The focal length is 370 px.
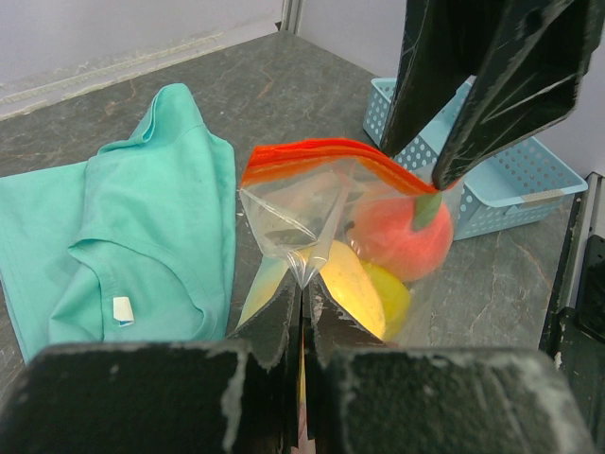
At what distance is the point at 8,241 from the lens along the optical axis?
0.37 m

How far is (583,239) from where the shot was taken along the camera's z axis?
1.822 feet

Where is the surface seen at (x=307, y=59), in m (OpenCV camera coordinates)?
(-0.002, -0.358, 0.786)

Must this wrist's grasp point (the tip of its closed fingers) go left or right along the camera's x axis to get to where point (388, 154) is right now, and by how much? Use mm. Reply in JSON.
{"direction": "right", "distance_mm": 49}

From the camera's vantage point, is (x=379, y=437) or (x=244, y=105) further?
(x=244, y=105)

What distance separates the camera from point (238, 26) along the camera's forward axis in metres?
0.79

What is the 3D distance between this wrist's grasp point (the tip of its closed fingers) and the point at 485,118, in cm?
11.3

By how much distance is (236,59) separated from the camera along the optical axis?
0.72 metres

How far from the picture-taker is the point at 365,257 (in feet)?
0.85

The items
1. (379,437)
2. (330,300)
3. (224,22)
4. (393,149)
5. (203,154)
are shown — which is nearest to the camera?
(379,437)

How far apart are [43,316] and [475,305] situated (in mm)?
450

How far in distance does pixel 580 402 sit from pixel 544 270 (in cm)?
17.8

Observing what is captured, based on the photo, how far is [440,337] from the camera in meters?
0.40

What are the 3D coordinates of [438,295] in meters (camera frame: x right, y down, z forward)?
(0.153, 0.082, 0.435)

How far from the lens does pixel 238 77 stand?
0.68 metres

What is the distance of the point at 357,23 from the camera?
799 mm

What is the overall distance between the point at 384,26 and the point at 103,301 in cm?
74.3

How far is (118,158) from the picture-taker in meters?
0.44

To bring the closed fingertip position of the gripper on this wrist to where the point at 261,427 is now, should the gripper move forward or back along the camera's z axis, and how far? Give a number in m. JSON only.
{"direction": "back", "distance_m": 0.101}

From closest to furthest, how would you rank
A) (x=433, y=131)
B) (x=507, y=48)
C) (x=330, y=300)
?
(x=330, y=300)
(x=507, y=48)
(x=433, y=131)

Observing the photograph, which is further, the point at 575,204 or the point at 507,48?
the point at 575,204

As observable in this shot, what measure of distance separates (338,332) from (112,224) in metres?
0.35

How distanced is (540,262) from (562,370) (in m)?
0.16

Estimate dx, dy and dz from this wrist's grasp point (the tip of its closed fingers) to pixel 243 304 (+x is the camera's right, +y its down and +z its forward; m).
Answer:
(-0.064, 0.061, 0.230)

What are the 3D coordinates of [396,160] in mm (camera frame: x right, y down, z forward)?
(135, -101, 567)

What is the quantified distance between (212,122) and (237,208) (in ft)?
0.61

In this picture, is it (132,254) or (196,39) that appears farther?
(196,39)
